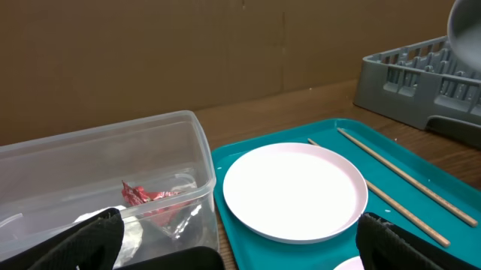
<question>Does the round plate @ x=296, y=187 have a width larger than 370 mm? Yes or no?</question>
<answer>no</answer>
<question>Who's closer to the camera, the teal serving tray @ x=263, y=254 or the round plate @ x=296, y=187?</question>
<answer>the teal serving tray</answer>
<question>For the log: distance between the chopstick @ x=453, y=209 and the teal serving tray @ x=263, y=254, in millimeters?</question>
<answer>roughly 232 mm</answer>
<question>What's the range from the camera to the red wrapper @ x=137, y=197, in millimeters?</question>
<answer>roughly 341 mm</answer>
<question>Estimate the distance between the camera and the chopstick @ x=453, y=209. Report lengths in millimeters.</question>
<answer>roughly 286 mm</answer>
